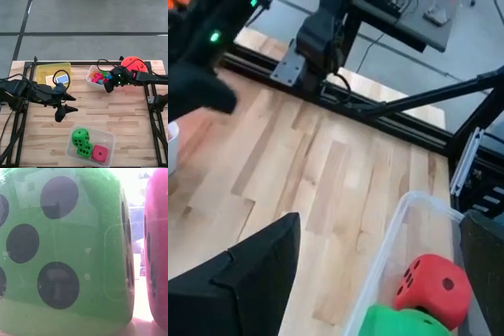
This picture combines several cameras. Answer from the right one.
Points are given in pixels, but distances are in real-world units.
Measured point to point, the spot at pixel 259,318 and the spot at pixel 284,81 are 626 mm apart.
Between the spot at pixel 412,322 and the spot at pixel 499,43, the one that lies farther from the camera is the spot at pixel 499,43.
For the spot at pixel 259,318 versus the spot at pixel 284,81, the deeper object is the spot at pixel 284,81.
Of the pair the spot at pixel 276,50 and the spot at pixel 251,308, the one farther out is the spot at pixel 276,50.
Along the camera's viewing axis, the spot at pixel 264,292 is 74 mm out.
